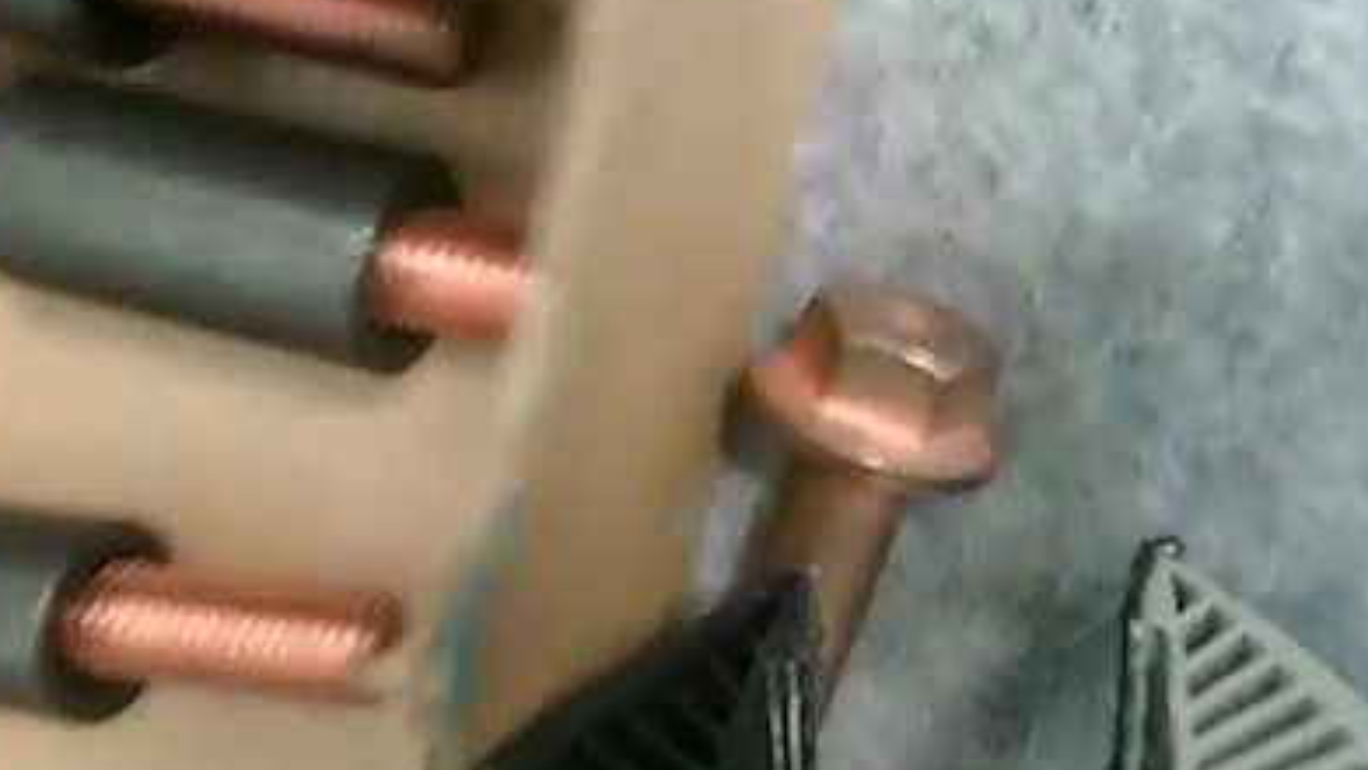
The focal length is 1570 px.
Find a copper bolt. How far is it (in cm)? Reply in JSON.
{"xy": [879, 393], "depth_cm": 11.7}
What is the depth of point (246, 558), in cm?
14.7
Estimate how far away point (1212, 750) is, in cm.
9.8
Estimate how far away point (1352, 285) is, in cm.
12.3
